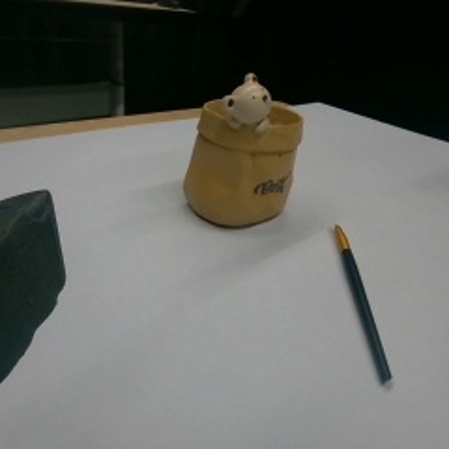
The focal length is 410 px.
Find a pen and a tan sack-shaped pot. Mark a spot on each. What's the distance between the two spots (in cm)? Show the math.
Pen: at (354, 275), depth ~ 25.6 cm
Tan sack-shaped pot: at (240, 171), depth ~ 27.7 cm
Offset in the image plane ~ 9.9 cm
Depth offset = 27.7 - 25.6 = 2.1 cm
Straight-line distance = sqrt(offset in the image plane**2 + depth offset**2) = sqrt(9.9**2 + 2.1**2) = 10.1 cm
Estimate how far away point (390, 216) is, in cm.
35.7
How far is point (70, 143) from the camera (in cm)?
40.7
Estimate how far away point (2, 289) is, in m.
0.06
